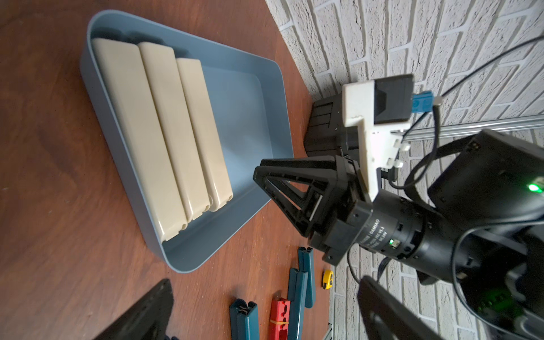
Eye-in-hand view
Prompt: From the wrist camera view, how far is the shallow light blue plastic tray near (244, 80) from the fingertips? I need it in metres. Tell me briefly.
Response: Approximately 0.284 meters.

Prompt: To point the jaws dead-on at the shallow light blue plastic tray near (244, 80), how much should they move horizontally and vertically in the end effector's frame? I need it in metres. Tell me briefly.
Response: Move the gripper 0.038 meters left and 0.075 meters up.

